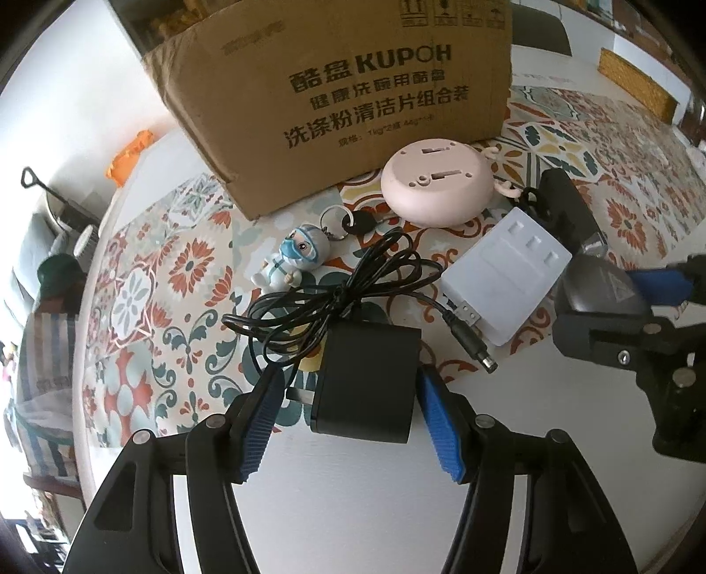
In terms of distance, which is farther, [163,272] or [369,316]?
[163,272]

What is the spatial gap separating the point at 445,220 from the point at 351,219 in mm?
61

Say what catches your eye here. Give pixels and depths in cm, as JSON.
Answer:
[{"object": "black power adapter", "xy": [365, 379], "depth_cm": 10.8}, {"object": "large cardboard box", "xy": [353, 88], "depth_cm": 12.4}, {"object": "small masked figurine keychain", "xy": [295, 257], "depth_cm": 14.9}]

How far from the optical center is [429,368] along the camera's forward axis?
108mm

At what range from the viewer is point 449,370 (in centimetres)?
12.9

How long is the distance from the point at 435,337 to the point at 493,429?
0.234 ft

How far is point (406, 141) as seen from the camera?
170 mm

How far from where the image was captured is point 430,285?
0.149 meters

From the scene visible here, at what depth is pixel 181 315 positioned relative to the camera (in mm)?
182

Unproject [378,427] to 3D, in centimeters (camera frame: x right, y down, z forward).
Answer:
(1.2, 5.1, 10.1)

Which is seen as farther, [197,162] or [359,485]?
[197,162]

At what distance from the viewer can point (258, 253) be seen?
18.7 cm

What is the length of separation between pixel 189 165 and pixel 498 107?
367 mm

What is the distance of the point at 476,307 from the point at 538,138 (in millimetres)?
214

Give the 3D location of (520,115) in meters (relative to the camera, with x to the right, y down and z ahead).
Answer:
(0.188, -0.204, 0.203)

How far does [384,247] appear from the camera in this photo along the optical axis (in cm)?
13.8

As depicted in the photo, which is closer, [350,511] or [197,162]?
[350,511]

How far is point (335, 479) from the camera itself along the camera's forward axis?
118mm
